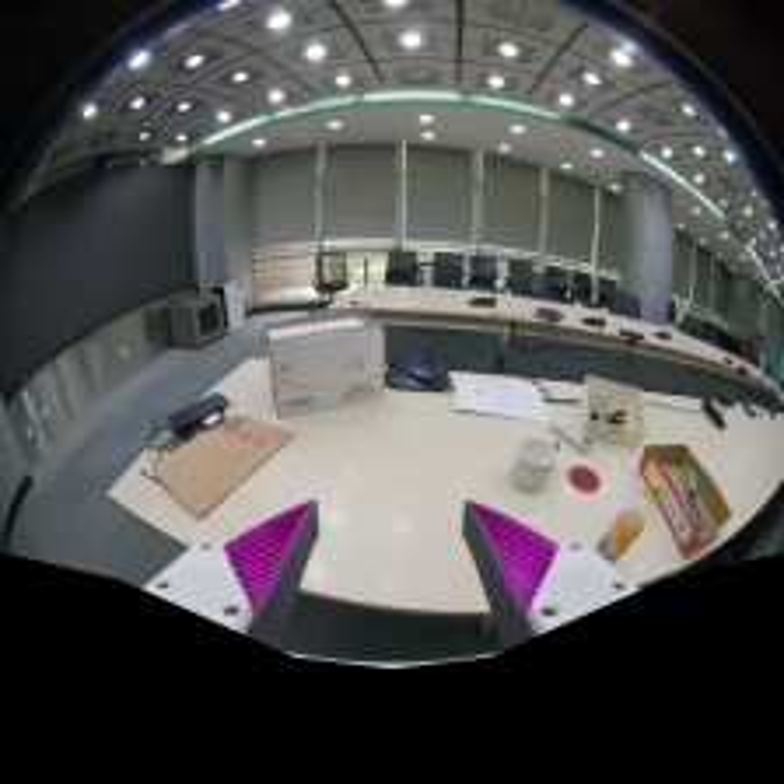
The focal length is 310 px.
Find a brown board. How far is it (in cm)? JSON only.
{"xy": [218, 460], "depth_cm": 63.6}
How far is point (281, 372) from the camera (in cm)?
75.2
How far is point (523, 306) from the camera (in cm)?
223.3
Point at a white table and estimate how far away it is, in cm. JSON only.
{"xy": [386, 474], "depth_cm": 64.0}
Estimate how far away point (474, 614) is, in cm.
35.9
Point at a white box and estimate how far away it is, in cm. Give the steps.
Location: (323, 362)
Opposite edges: (269, 373), (384, 358)
Size in pixels = sqrt((384 - 269)^2 + (373 - 358)^2) = 116 px
Physical size ≈ 31.6 cm
Distance = focal length * physical size / size in pixels = 310 * 31.6 / 116 = 84.4 cm
